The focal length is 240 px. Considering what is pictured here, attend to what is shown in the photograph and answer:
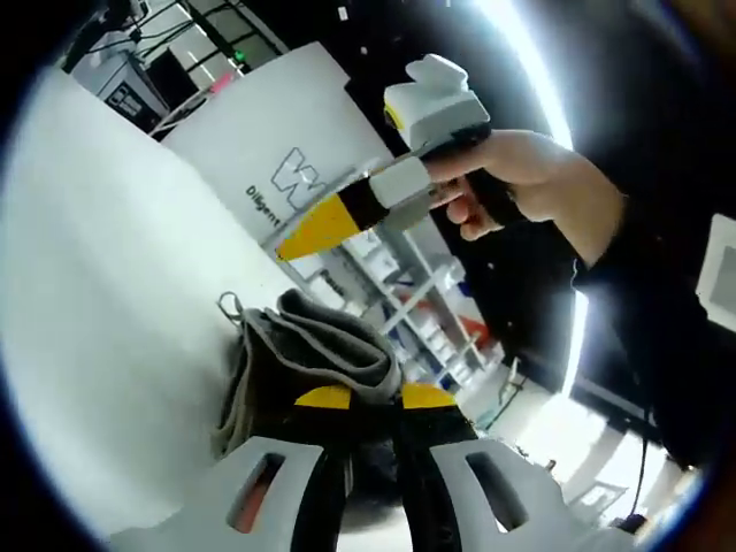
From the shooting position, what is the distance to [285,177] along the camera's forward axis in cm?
247.1

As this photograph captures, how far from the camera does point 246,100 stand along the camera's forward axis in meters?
1.880

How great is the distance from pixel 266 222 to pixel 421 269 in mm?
1938

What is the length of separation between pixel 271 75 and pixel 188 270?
9.618ft

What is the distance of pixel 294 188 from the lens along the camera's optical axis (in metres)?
2.562

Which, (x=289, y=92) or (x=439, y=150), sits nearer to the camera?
(x=439, y=150)

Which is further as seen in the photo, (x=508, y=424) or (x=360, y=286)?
(x=508, y=424)

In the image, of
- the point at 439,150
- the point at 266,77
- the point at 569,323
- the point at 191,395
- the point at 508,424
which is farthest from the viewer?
the point at 508,424

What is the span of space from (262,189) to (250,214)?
31.3 cm

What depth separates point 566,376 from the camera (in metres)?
3.293

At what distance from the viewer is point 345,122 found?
256.1 cm

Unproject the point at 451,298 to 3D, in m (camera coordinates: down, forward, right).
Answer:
(0.339, 3.309, 1.118)

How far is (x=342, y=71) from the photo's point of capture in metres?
2.245

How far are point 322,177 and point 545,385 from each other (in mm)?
6322

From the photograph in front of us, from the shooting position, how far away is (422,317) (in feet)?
10.636

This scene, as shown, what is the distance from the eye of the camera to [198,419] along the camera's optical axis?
8.6cm

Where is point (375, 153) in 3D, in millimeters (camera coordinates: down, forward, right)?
(-1557, 2878, 44)

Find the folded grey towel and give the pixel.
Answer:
(311,357)
